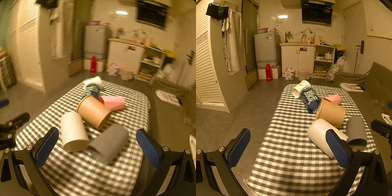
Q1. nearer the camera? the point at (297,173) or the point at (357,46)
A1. the point at (297,173)

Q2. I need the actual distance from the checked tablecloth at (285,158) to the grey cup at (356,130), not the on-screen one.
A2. about 0.213 m

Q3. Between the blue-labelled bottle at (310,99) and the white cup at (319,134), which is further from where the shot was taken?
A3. the blue-labelled bottle

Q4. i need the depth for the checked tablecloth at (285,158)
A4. about 0.204 m

